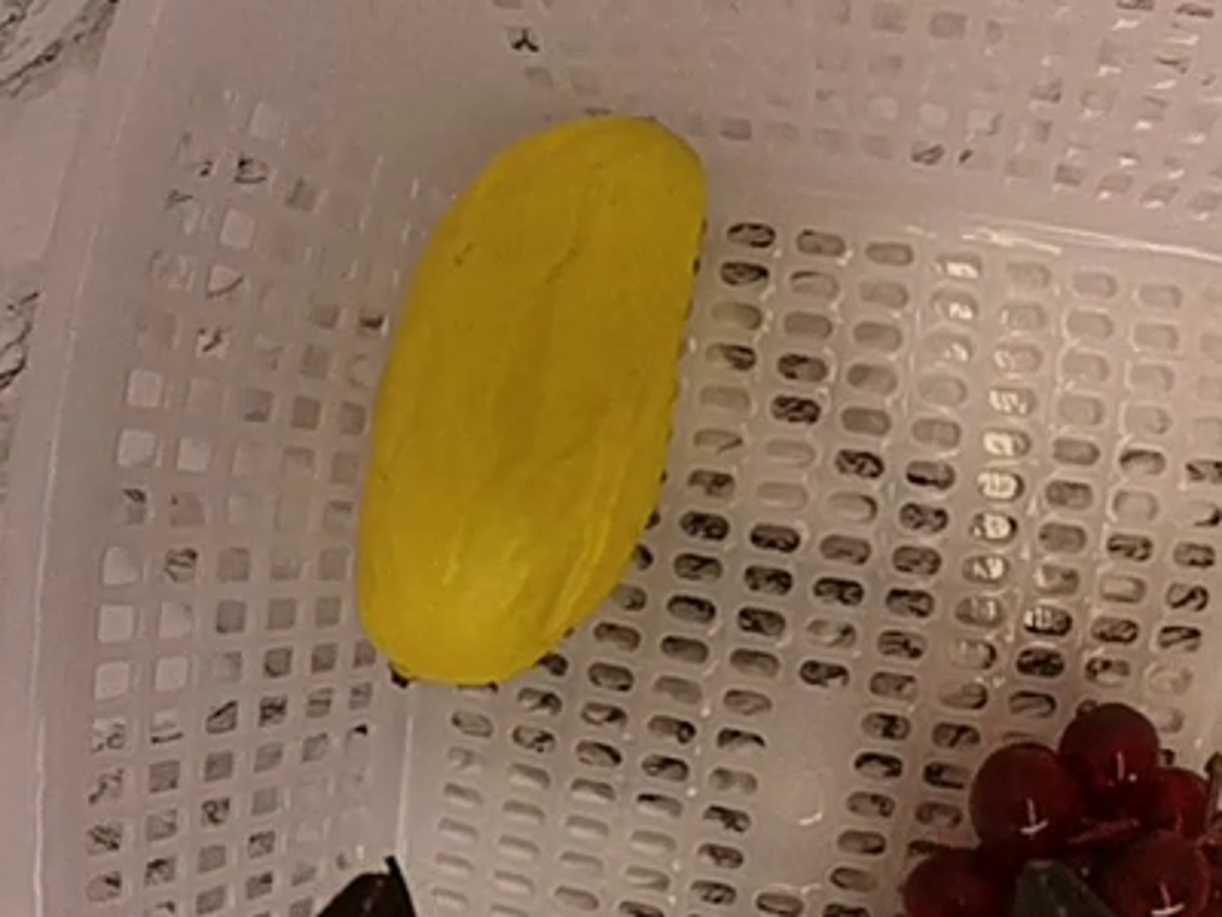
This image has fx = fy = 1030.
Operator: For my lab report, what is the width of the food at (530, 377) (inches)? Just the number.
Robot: 2.2
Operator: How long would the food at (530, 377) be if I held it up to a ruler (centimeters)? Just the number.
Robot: 11.3
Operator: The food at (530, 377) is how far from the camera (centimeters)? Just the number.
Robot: 18.6
